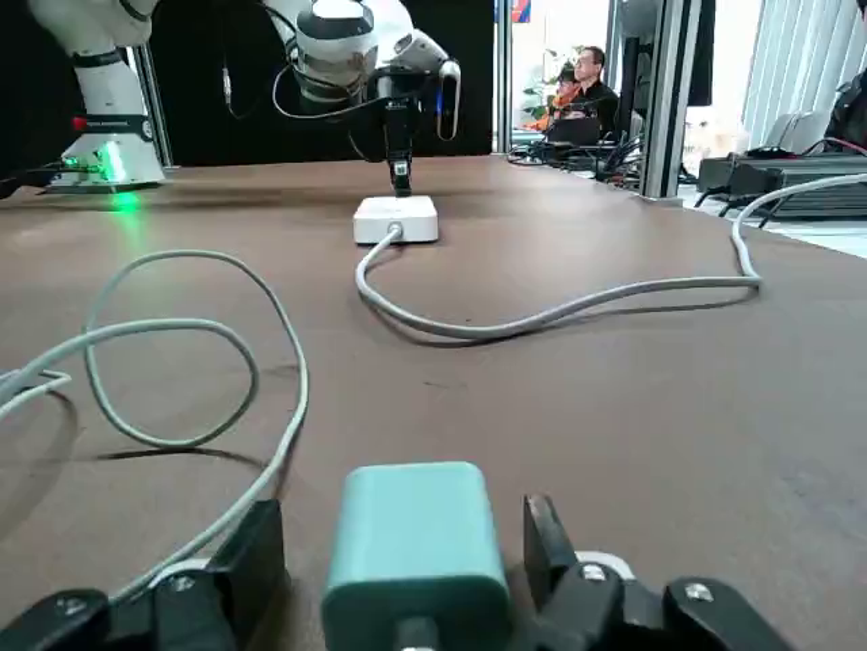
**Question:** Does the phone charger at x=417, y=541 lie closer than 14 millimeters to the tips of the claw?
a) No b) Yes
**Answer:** a

